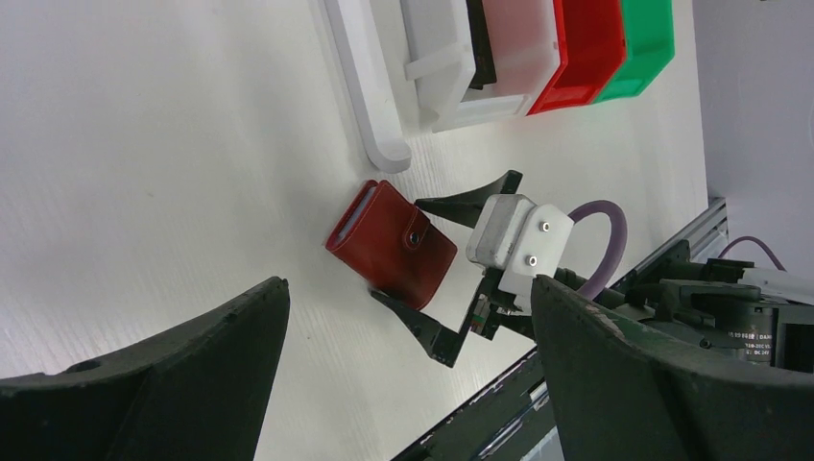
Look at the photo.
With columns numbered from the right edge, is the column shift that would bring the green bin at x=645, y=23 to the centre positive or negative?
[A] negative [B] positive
[B]
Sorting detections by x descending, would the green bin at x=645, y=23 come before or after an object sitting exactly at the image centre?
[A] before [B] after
[A]
